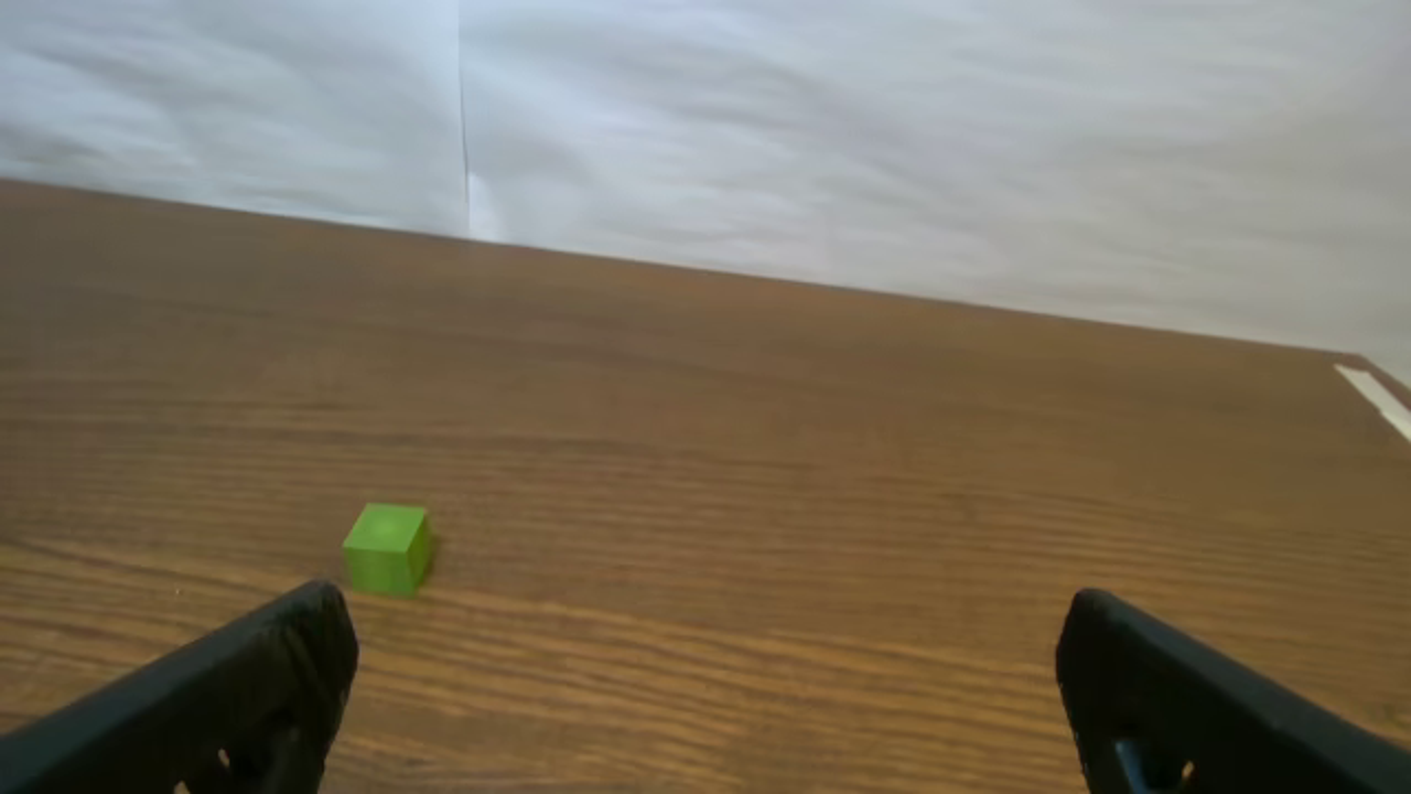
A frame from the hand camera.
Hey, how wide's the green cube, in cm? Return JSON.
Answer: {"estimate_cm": 3.6}
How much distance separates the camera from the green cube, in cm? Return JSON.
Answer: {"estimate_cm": 29.9}
